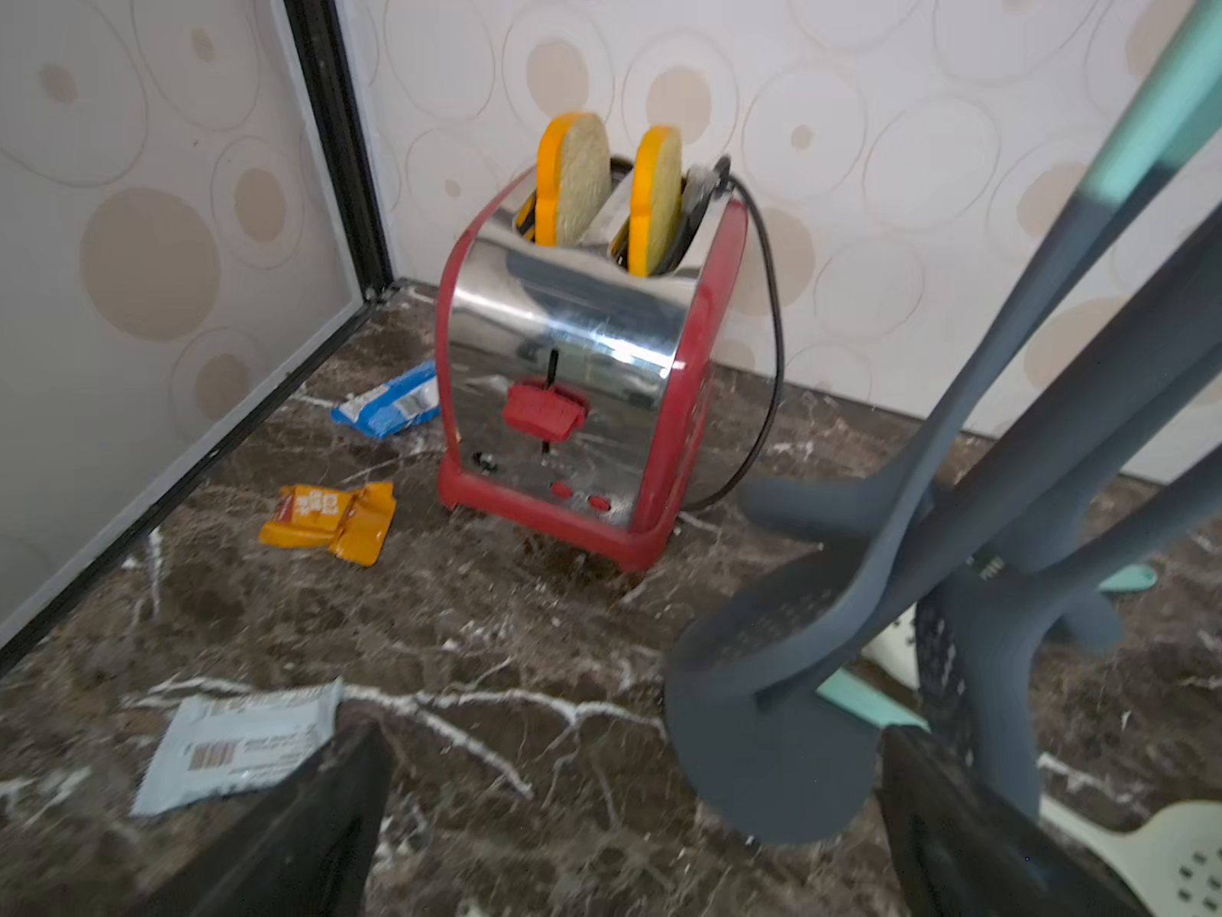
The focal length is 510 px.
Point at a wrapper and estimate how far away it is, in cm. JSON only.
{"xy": [244, 746], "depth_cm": 27.3}
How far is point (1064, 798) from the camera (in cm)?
32.7
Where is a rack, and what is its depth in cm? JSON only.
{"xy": [776, 763], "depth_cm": 31.3}
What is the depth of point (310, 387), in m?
0.464
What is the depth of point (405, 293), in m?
0.577
